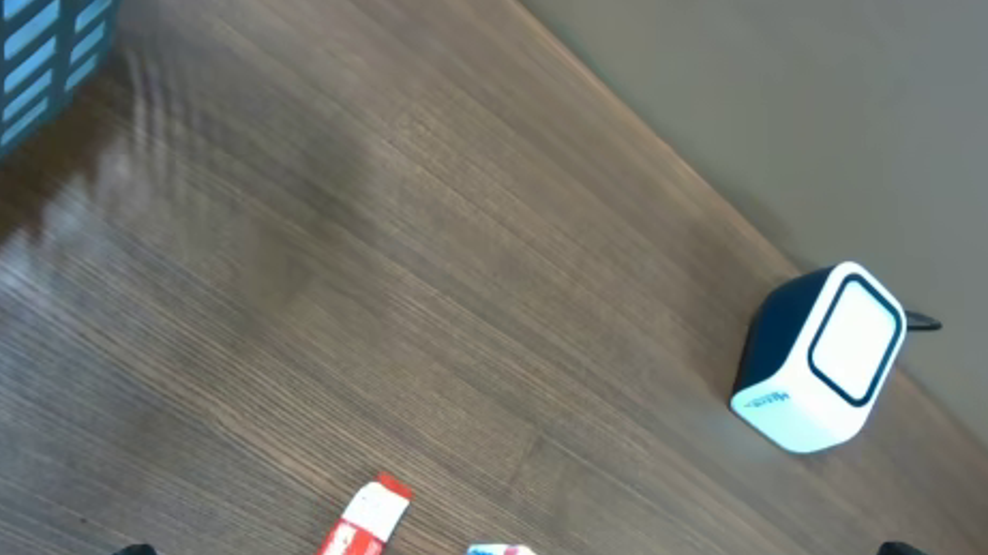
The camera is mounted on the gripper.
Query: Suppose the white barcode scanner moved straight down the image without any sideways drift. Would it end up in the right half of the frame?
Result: yes
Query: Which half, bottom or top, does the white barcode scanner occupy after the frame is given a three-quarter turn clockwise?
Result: top
